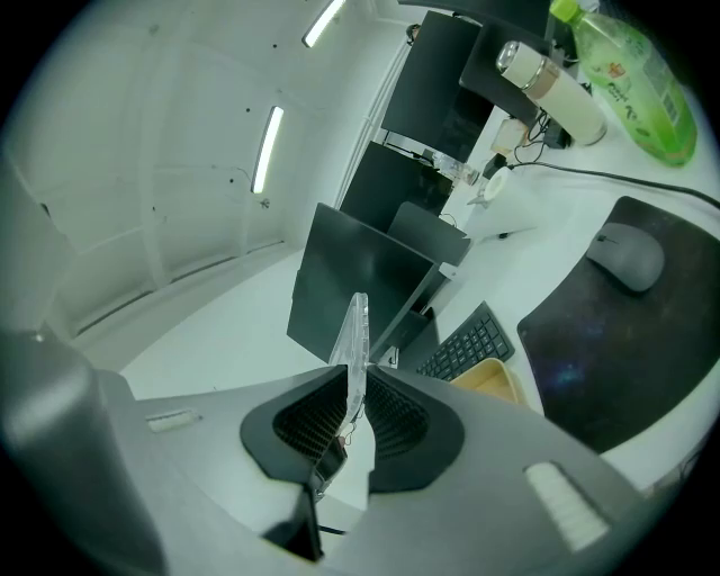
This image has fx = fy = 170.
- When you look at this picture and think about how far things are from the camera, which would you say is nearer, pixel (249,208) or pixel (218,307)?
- pixel (218,307)
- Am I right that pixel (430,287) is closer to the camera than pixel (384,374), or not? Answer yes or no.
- no
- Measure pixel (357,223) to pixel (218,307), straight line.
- about 2229 mm
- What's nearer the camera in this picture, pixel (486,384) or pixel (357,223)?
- pixel (486,384)
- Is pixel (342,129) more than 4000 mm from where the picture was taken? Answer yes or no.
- no
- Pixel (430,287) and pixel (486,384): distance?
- about 355 mm
